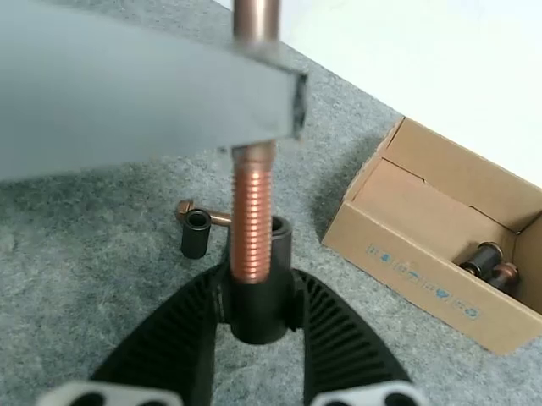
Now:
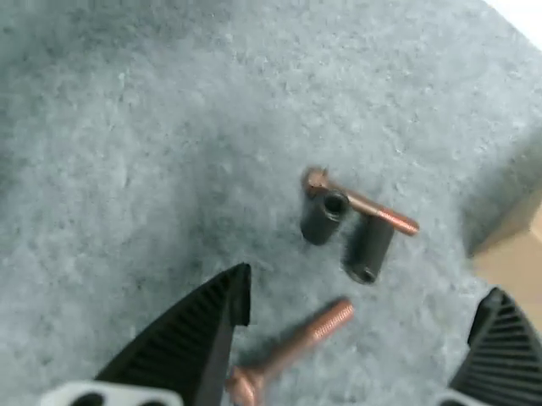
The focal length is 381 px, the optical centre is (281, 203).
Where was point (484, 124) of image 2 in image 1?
[319, 145]
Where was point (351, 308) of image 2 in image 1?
hidden
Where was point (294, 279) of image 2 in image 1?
hidden
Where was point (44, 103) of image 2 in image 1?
out of view
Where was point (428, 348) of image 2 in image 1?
hidden
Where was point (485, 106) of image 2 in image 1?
[318, 132]
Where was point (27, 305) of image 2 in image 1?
out of view
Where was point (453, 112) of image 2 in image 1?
[293, 141]
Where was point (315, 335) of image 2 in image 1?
hidden
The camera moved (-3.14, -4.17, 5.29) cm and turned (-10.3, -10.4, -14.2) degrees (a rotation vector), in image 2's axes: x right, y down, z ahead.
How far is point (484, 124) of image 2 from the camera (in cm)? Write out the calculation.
In image 1: (319, 145)
Lens distortion: small
Corrected for the turn = (319, 145) rotated by (10.3, 10.4, 14.2) degrees = (417, 90)
Parallax in x = 417 − 484 = -67 px
Pixels from centre = 417 − 281 = 136 px
Depth = (focal length × move right − pixels from centre × move ahead) / parallax = (381 × (-3.14) − 136 × 5.29) / (-67) = (-1196.34 − 719.44) / (-67) = -1915.78 / (-67) = 28.6 cm
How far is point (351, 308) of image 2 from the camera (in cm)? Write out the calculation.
In image 1: hidden, so can't triangulate
Depth by eye ≈ 19.3 cm
